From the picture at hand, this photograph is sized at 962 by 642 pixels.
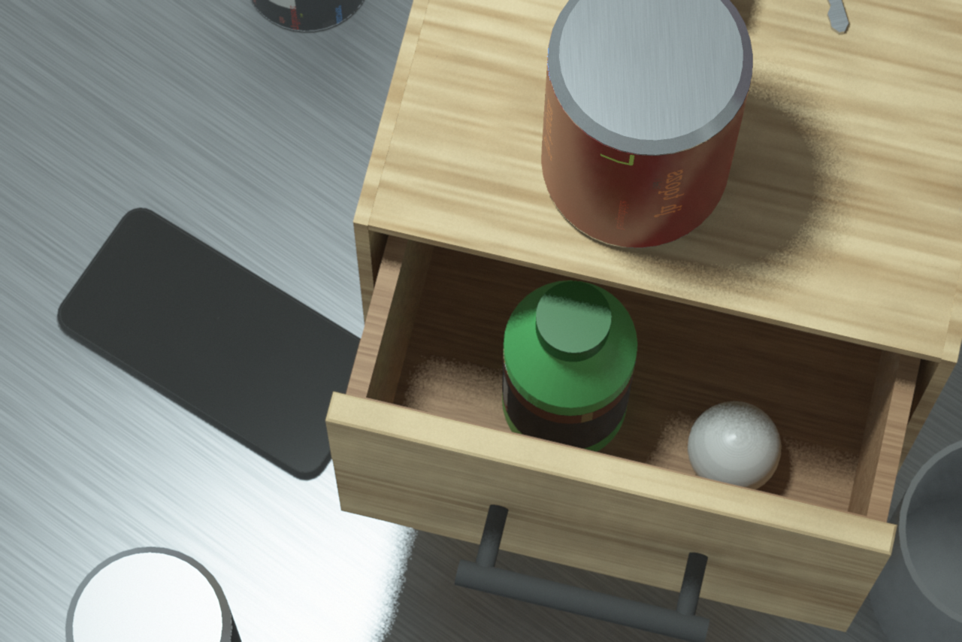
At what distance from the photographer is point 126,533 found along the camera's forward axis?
4.761 ft

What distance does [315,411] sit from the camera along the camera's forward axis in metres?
1.462

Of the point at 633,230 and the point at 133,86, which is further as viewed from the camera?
the point at 133,86

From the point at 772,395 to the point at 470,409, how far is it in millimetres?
132

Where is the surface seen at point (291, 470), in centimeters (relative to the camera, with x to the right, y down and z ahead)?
(-9.2, 7.3, 145.4)

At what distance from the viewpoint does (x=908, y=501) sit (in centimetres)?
134.7

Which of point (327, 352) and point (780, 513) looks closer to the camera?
point (780, 513)

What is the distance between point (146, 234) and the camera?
1489mm

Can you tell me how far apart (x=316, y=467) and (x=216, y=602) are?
0.141 meters

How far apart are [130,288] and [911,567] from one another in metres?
0.413

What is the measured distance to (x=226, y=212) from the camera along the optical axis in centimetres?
150.2

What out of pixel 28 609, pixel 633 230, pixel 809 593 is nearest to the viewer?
pixel 633 230

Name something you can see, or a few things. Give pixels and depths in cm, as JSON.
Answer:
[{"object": "ball", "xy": [734, 445], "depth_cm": 125.6}, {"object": "bottle", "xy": [568, 364], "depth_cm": 120.1}]

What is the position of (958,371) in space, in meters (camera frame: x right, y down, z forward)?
(0.236, 0.025, 1.478)

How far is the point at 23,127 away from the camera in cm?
151.5

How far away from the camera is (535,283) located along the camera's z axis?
51.93 inches

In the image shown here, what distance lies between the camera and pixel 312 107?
1519 millimetres

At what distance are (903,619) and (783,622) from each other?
0.070 meters
